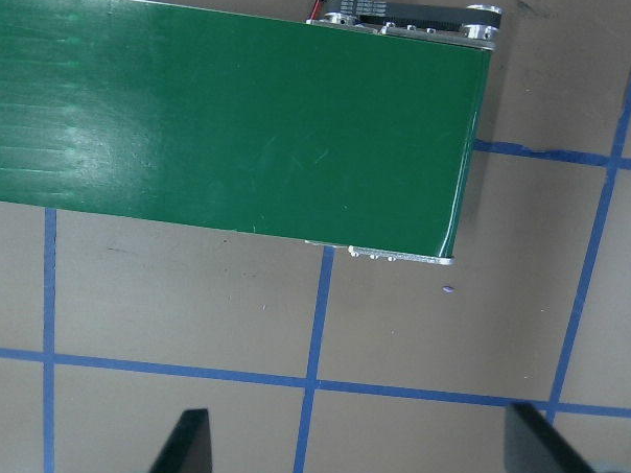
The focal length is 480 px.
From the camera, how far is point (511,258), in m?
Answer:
Roughly 0.439 m.
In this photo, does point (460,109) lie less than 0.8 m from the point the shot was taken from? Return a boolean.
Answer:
True
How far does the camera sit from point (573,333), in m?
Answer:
Its depth is about 0.456 m.
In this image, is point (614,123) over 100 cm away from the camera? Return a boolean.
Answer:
False
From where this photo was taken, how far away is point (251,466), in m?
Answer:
Approximately 0.478 m.
